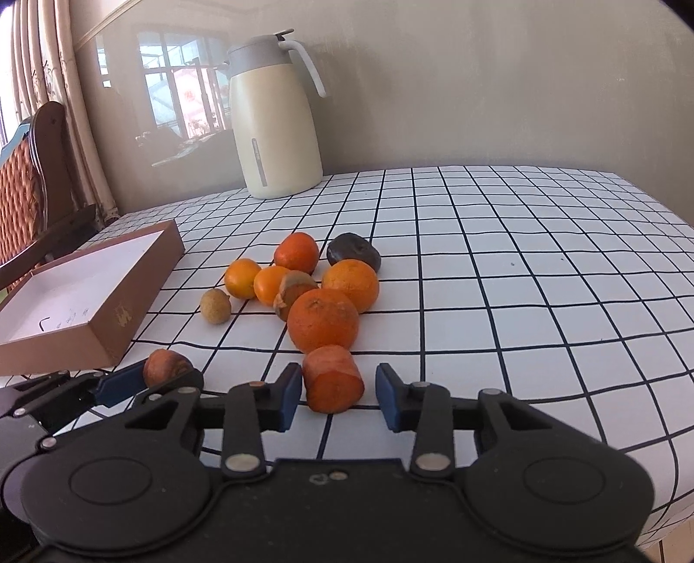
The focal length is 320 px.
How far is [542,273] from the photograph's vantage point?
8.97 inches

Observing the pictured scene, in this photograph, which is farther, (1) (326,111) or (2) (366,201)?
(1) (326,111)

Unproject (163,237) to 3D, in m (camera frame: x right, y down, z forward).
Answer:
(-0.203, -0.066, 0.329)

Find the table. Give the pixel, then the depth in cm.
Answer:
[542, 282], 21.9 cm

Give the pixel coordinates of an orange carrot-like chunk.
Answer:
[333, 384]

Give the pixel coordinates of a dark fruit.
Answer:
[354, 253]

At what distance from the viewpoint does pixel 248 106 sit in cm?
41.6

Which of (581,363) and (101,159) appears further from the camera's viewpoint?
(101,159)

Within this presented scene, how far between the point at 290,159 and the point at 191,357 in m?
0.36

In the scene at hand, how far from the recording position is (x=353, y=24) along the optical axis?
1.366 feet

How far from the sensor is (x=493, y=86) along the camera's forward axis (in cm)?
43.3

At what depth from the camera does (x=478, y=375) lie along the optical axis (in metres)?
0.16

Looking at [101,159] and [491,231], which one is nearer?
[491,231]

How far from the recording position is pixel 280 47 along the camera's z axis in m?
0.38

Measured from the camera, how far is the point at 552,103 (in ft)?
1.36

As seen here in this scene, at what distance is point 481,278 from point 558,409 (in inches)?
5.06

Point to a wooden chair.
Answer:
(31, 182)

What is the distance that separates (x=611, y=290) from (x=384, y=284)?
0.19 metres

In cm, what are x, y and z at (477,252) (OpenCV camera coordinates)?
(12.2, -3.9, 27.0)

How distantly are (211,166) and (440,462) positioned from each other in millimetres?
714

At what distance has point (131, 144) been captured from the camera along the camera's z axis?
24.32 inches
